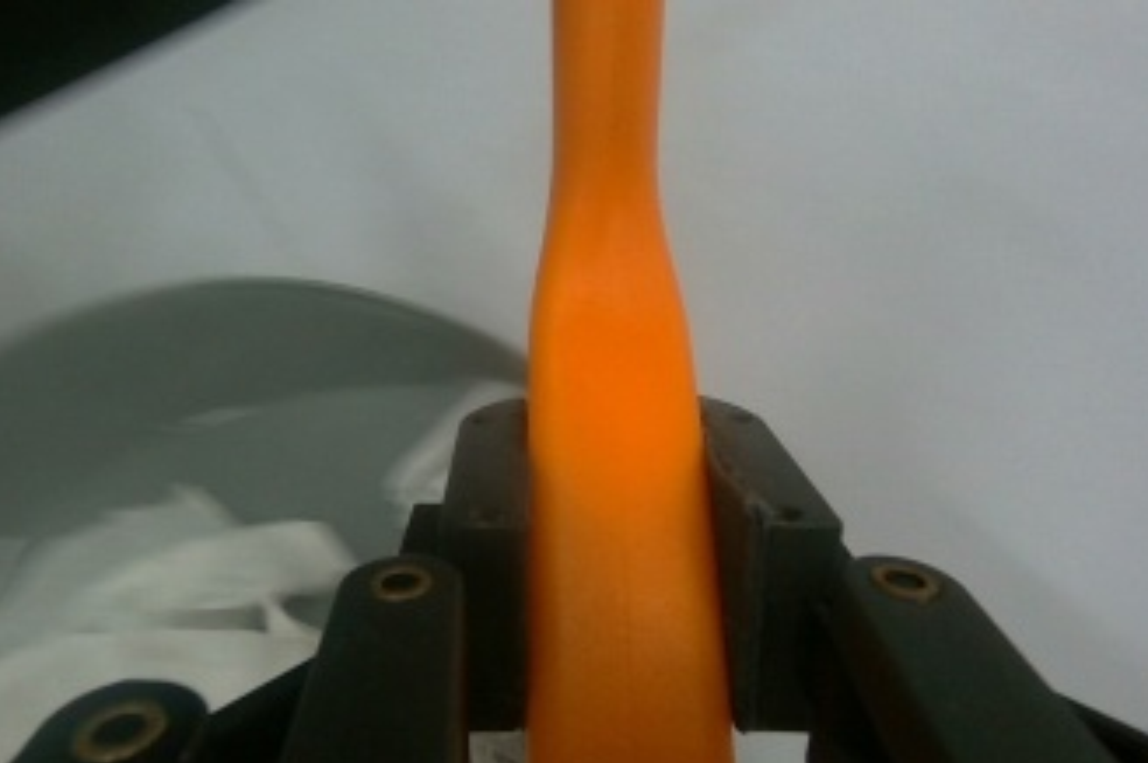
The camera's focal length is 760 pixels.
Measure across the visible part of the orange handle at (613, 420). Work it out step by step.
True span ≈ 2.1 cm
Opposite edges: (530, 420), (698, 420)
Span in pixels = 698 − 530 = 168 px
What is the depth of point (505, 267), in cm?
20.8
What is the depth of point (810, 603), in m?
0.076
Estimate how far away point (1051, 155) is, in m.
0.195
